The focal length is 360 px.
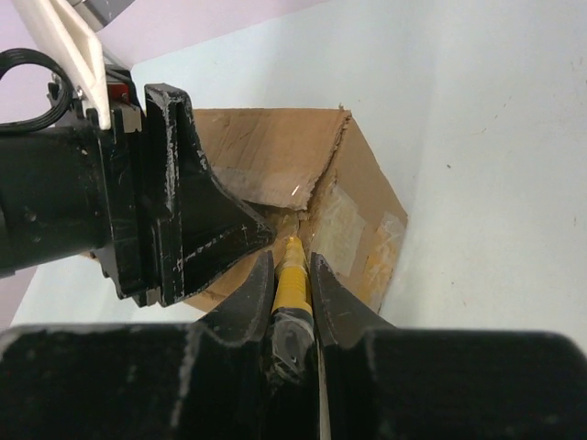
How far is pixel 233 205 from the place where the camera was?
0.600 feet

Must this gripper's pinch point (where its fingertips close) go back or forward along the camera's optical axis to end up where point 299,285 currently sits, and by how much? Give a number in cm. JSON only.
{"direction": "back", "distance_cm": 4.1}

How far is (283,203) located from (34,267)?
2.239 ft

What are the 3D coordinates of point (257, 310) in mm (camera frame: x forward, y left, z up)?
(88, 9, -23)

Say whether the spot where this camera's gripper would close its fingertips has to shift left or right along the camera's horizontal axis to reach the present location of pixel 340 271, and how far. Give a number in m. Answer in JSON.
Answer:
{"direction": "right", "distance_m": 0.034}

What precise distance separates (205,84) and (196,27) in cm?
13.9

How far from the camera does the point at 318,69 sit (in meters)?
0.542

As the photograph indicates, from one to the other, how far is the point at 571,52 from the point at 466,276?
0.266m

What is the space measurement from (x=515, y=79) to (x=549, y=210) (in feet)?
0.529

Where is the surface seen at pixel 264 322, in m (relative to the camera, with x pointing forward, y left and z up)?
(0.082, 0.007, -0.024)

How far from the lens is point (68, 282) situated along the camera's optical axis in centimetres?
60.5

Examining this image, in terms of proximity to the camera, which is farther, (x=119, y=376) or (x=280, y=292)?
(x=280, y=292)

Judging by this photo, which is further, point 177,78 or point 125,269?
point 177,78

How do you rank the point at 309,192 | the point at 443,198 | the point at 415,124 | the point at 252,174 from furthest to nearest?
the point at 415,124
the point at 443,198
the point at 252,174
the point at 309,192

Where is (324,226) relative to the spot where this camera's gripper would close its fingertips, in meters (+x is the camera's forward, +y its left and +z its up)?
(0.073, -0.020, 0.011)

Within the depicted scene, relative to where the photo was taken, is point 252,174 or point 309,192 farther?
point 252,174

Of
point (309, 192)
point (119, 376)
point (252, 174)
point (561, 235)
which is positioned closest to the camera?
point (119, 376)

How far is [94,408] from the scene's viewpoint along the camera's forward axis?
3.0 centimetres

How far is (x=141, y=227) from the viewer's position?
154 mm

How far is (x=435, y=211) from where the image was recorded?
36.5cm

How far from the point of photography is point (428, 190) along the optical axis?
378 millimetres

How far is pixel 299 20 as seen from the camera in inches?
24.35

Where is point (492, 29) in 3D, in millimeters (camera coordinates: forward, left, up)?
(427, -241, 226)

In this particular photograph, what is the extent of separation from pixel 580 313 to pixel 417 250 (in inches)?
5.40

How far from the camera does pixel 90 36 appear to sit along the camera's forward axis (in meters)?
0.131

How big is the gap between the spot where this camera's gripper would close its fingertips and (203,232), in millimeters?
48

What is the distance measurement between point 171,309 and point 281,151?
0.316 m
